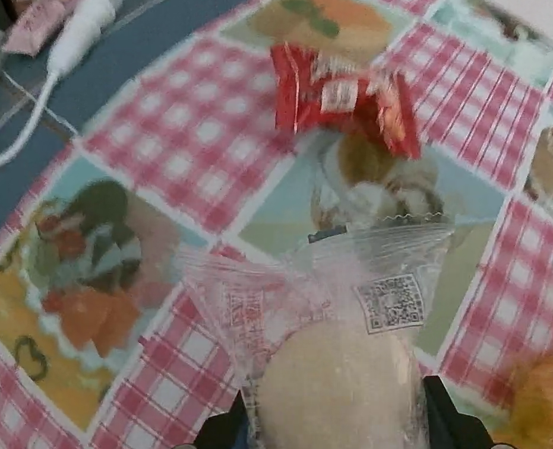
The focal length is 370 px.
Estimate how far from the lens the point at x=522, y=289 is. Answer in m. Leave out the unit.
0.165
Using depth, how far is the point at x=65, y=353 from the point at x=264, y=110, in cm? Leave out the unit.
17.5
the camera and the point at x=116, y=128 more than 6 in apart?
yes
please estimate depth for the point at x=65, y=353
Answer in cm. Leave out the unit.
15.5
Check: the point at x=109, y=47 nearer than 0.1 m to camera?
no
